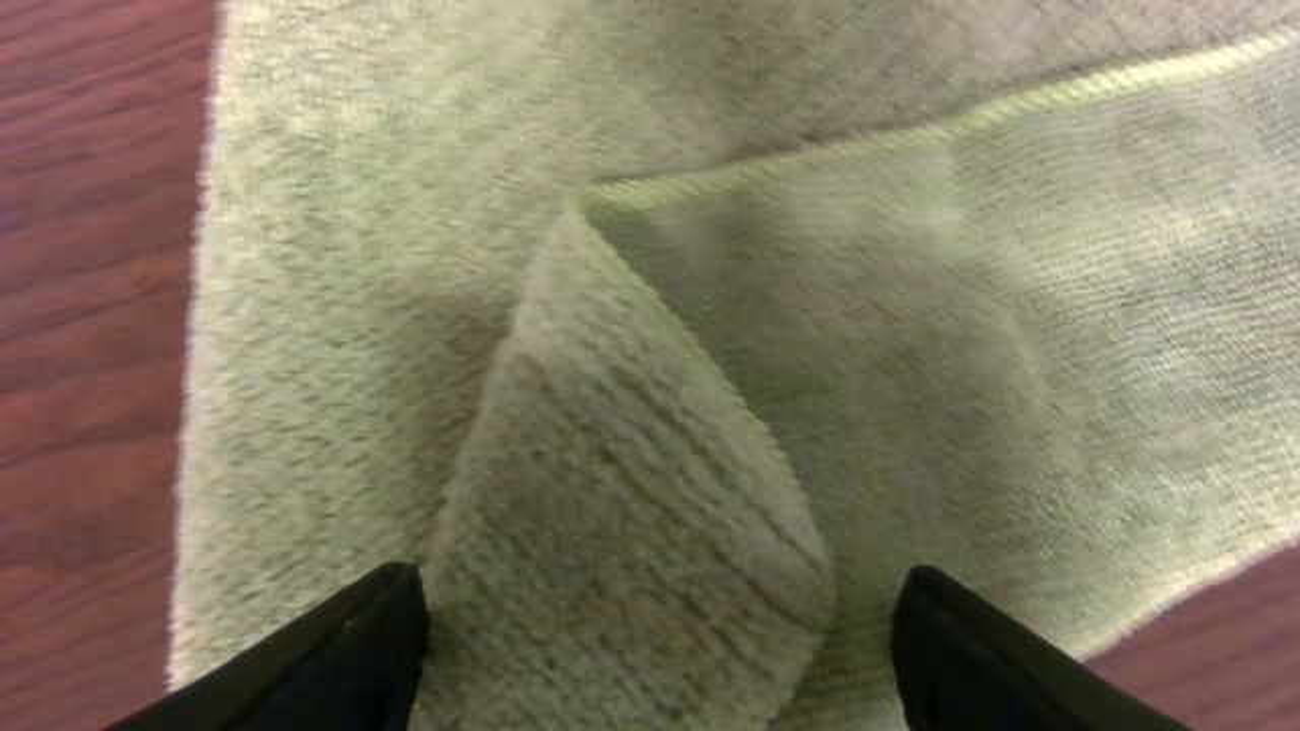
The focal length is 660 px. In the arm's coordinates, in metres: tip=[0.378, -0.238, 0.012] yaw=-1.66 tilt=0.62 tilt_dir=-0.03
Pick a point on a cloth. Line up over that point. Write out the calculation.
Cloth: at (787, 368)
Where the gripper would land: (648, 595)
Error right in the image ≈ 0.023 m
Error up in the image ≈ 0.036 m
Image right, in the arm's axes = (cos(yaw), sin(yaw)) = (cos(-1.66), sin(-1.66)) = (-0.089, -0.996)
Image up, in the arm's axes = (-sin(yaw), cos(yaw)) = (0.996, -0.089)
Move = error right · image right + error up · image up = 0.023 · (-0.089, -0.996) + 0.036 · (0.996, -0.089) = (0.034, -0.026) m
Goal = tip + move = (0.378, -0.238) + (0.034, -0.026) = (0.412, -0.264) m
Length of the move = √(0.034² + (-0.026)²) = 0.043 m
Lined up already (within 0.02 m)? 0.043 ≥ 0.02, so no
